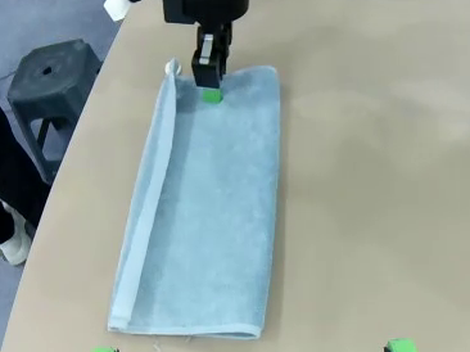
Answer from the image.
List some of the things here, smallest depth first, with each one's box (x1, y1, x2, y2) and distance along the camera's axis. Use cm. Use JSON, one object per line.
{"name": "light blue towel", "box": [108, 67, 280, 339], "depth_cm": 47.2}
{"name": "dark gray plastic stool", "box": [8, 40, 101, 182], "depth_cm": 131.1}

